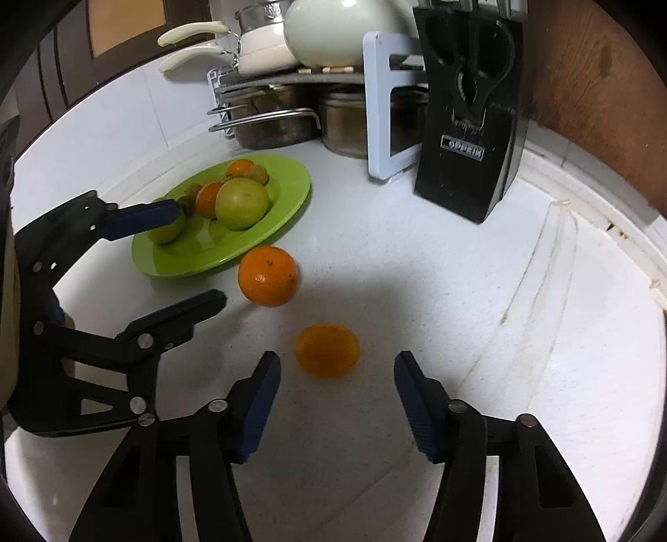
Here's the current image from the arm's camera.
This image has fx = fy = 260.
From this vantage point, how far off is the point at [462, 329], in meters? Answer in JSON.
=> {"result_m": 0.156}
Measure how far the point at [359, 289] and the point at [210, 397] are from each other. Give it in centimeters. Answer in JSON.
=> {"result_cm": 12.7}
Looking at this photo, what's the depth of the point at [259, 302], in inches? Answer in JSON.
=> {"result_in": 6.5}
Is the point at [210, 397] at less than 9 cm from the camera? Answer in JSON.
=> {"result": false}
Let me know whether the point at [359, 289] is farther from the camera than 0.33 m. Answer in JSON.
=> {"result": false}
